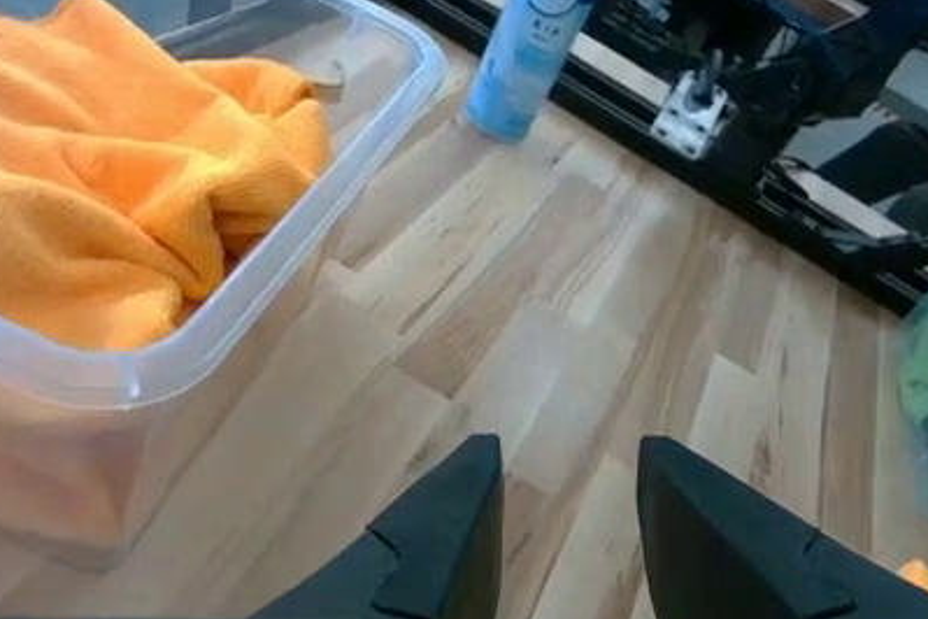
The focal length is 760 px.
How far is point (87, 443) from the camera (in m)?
0.204
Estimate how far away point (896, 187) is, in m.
1.806
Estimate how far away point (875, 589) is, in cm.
6.3
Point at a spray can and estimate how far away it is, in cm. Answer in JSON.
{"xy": [540, 24], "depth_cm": 54.5}
